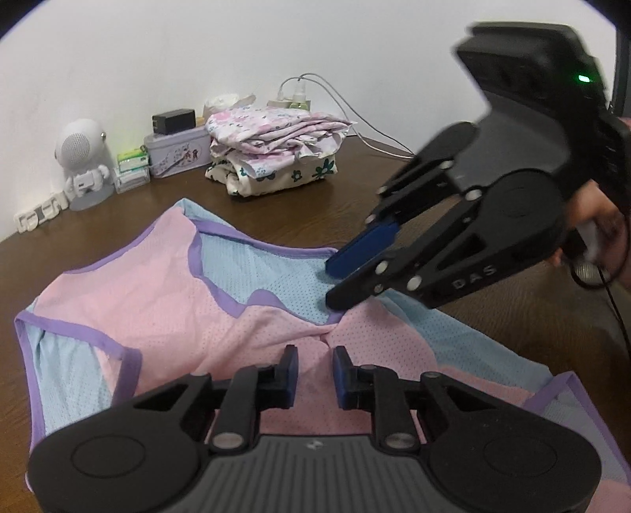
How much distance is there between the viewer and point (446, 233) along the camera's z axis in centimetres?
13.0

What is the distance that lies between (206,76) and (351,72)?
346mm

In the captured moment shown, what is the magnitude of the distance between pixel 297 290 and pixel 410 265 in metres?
0.098

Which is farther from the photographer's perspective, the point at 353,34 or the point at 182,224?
the point at 353,34

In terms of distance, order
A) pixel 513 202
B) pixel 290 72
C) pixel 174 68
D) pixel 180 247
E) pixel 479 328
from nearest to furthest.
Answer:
pixel 513 202 < pixel 479 328 < pixel 180 247 < pixel 174 68 < pixel 290 72

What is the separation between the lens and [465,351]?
180 mm

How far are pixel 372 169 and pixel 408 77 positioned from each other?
490 millimetres

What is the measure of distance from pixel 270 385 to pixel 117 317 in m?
0.152

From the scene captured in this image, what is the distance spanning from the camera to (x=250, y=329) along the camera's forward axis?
0.540ft

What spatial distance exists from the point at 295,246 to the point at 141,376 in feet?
0.555

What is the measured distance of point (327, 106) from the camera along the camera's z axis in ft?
1.899

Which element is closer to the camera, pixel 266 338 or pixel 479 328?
pixel 266 338

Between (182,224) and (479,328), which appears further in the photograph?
(182,224)

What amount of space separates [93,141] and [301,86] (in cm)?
41.7

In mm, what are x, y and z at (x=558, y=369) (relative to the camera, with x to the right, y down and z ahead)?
(193, 66, 168)

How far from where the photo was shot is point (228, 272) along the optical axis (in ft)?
0.748

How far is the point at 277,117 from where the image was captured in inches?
12.20

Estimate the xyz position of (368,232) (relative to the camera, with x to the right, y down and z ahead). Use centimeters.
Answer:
(3.4, -3.4, 18.5)

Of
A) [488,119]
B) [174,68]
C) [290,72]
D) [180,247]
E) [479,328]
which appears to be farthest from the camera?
[290,72]

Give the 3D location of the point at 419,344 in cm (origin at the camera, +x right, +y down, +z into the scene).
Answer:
(6.5, 3.7, 17.4)

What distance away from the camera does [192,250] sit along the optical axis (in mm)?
235

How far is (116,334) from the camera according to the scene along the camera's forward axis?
170 millimetres

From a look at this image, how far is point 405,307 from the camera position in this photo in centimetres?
20.8
